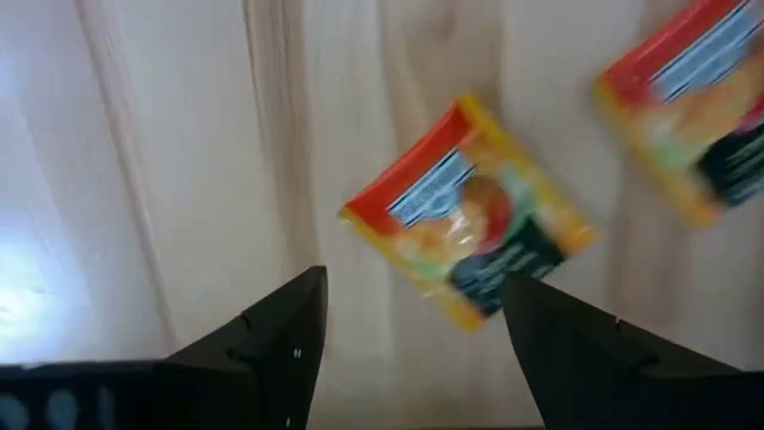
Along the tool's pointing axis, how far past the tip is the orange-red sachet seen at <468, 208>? I'd say 0.040 meters.
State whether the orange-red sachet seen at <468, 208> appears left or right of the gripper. Right, no doubt.
